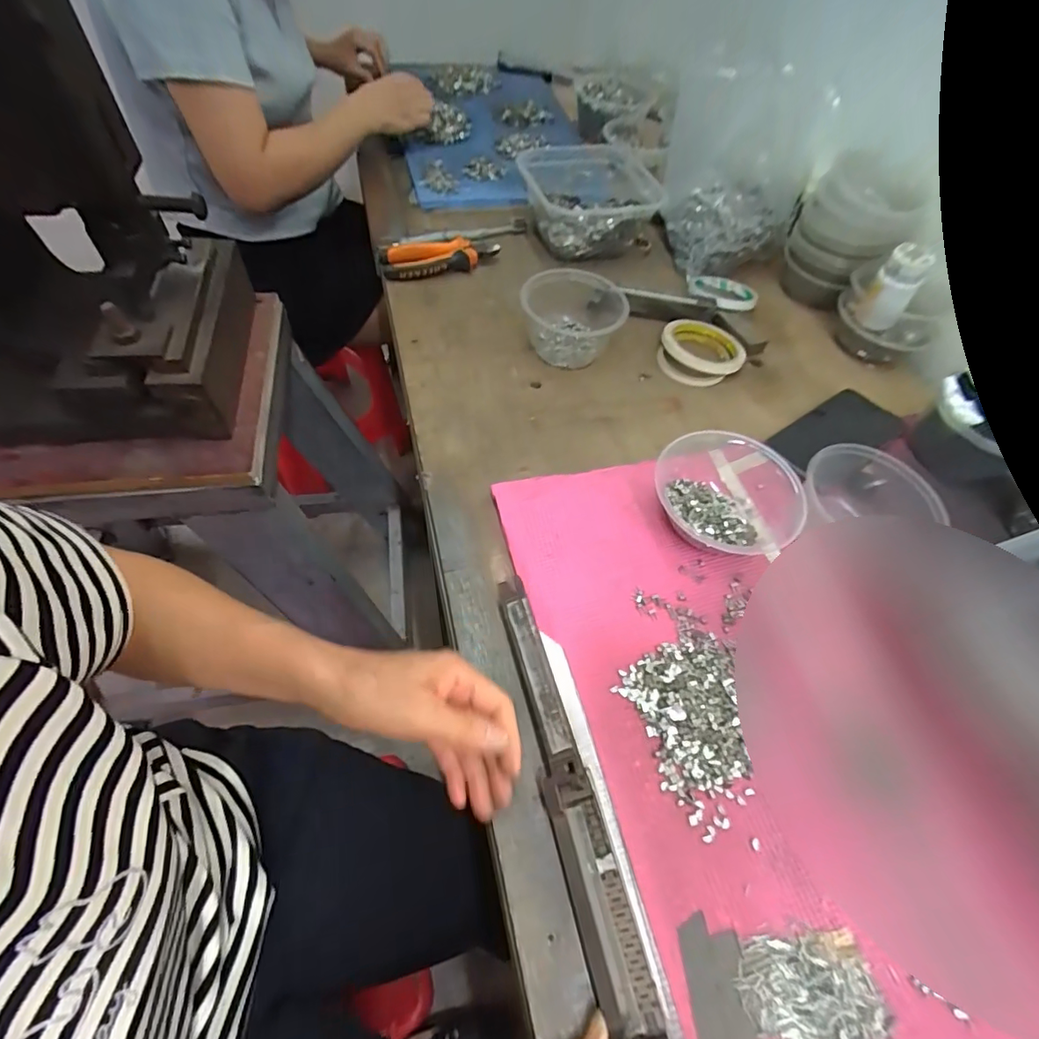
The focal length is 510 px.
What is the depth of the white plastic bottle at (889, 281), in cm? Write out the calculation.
Edge pixels: (922, 246), (861, 327)
Real size across the view ≈ 11.4 cm
Size in pixels = √((922 − 861)² + (327 − 246)²) = 101 px
Depth = focal length × real size ÷ size in pixels = 510 × 11.4 ÷ 101 = 57.6 cm
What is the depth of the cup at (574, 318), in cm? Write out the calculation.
Edge pixels: (521, 310), (629, 310)
Real size across the view ≈ 12.3 cm
Size in pixels = 629 − 521 = 108 px
Depth = focal length × real size ÷ size in pixels = 510 × 12.3 ÷ 108 = 58.1 cm
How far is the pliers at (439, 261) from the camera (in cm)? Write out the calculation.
Edge pixels: (380, 265), (500, 249)
Real size across the view ≈ 15.5 cm
Size in pixels = √((500 − 380)² + (265 − 249)²) = 121 px
Depth = focal length × real size ÷ size in pixels = 510 × 15.5 ÷ 121 = 65.3 cm
